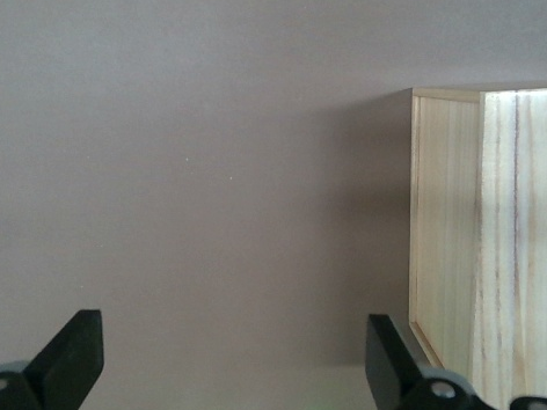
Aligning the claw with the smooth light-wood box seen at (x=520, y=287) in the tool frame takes 0.25 m to the right and 0.07 m down.
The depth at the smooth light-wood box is 0.42 m.
